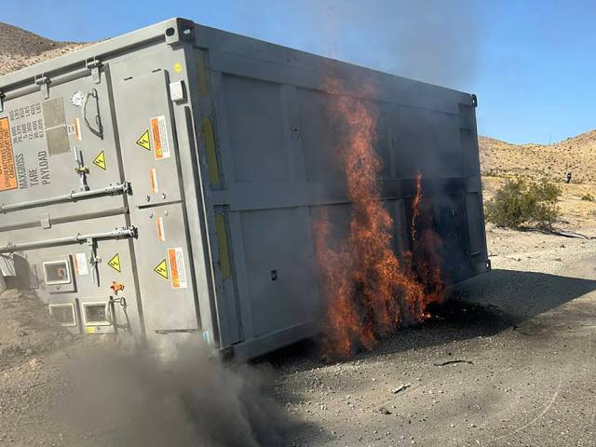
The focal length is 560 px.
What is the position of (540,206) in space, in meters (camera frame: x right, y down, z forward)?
(8.10, -0.58, 18.55)

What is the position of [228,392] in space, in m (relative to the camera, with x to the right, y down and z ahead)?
(-0.49, 1.18, 3.92)

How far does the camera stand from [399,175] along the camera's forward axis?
21.4ft

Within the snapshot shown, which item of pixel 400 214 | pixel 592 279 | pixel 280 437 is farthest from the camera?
pixel 592 279

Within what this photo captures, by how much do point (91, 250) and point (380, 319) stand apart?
291 cm

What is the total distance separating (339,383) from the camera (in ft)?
15.1

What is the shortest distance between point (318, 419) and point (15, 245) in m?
3.28

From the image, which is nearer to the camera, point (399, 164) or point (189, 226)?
point (189, 226)

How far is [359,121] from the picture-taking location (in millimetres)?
5906

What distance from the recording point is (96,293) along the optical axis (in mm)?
4832

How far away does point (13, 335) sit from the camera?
192 inches

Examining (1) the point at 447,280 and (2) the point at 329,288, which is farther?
(1) the point at 447,280

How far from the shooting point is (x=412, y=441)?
11.5 feet

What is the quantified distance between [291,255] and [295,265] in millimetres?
112

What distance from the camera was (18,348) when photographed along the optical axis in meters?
4.77

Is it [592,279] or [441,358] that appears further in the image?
[592,279]

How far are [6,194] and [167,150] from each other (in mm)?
2093

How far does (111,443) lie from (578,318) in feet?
17.9

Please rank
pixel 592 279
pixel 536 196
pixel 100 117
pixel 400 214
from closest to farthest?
pixel 100 117 → pixel 400 214 → pixel 592 279 → pixel 536 196

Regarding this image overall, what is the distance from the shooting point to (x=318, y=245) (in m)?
5.28

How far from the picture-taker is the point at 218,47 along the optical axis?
435 cm

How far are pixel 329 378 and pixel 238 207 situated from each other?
1.63 meters

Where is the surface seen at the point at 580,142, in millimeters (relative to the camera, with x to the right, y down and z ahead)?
(36914, -10522, 72511)
